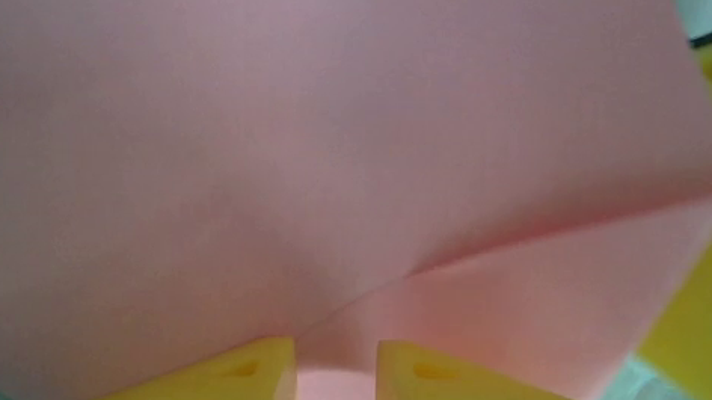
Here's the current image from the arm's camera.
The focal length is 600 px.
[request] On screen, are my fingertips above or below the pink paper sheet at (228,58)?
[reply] Below.
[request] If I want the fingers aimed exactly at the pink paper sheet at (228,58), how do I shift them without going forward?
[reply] Left: 13 millimeters and up: 51 millimeters.
